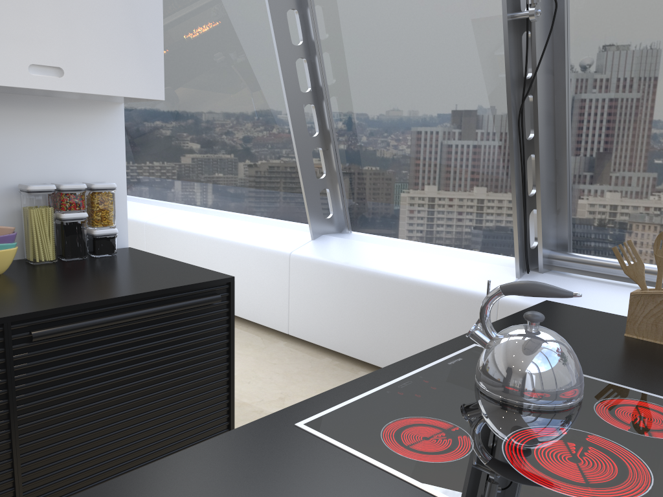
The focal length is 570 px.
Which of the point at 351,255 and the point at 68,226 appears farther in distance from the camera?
the point at 351,255

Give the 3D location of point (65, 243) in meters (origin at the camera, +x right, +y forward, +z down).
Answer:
(-1.09, 2.34, -0.02)

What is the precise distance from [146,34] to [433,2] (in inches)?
62.1

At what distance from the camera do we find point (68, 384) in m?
1.77

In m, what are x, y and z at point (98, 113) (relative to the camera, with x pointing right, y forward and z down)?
(-1.03, 2.53, -0.60)

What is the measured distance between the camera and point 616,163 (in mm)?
2755

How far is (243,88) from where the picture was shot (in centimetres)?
439

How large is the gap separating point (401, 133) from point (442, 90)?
1.35 ft

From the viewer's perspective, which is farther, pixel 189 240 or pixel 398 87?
pixel 189 240

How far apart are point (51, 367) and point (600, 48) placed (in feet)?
8.45

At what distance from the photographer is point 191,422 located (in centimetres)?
213

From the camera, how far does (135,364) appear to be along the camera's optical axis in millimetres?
1932

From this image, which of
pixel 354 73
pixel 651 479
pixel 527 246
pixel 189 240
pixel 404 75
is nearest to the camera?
pixel 651 479

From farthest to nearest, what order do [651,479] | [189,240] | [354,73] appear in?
[189,240], [354,73], [651,479]

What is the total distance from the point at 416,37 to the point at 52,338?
2468 mm

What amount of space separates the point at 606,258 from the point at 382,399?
2.14 m

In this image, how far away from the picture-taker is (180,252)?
485cm

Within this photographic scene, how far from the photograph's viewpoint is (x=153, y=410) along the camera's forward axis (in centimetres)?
201

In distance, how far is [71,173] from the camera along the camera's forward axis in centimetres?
248

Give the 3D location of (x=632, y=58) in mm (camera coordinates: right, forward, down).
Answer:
(1329, 2537, -840)

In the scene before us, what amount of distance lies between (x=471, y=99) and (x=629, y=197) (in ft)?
3.12

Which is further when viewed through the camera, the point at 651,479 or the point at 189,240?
the point at 189,240

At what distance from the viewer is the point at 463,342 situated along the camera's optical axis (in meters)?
1.51
